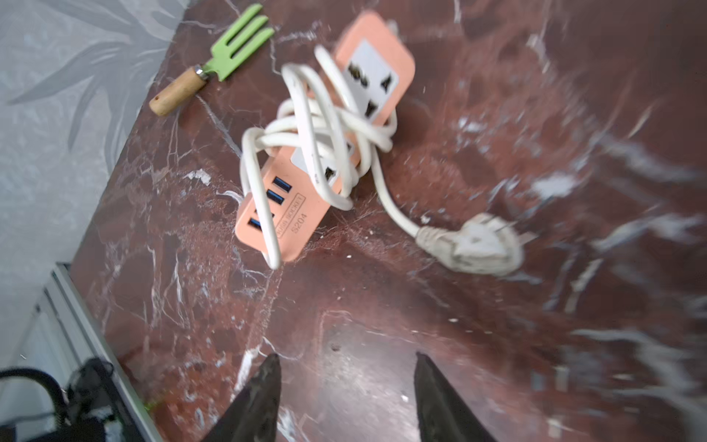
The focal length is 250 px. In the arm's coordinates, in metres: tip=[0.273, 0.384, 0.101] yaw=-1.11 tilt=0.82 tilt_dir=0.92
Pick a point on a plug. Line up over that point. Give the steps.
Plug: pixel (474, 245)
Where the gripper would land: (401, 331)
Offset right in the picture ≈ 0.050 m
Offset up in the picture ≈ 0.049 m
Picture right, in the arm's axes = (cos(yaw), sin(yaw)) = (cos(-1.11), sin(-1.11)) = (0.445, -0.896)
Picture up, in the arm's axes = (-sin(yaw), cos(yaw)) = (0.896, 0.445)
Move = offset right * picture right + offset up * picture up = 0.050 * (0.445, -0.896) + 0.049 * (0.896, 0.445) = (0.066, -0.023) m
Target = tip + move = (0.273, 0.384) + (0.066, -0.023) = (0.339, 0.361) m
Length of the move = sqrt(0.066^2 + (-0.023)^2) = 0.070 m
Lined up to begin with (within 0.02 m)? 0.070 >= 0.02, so no
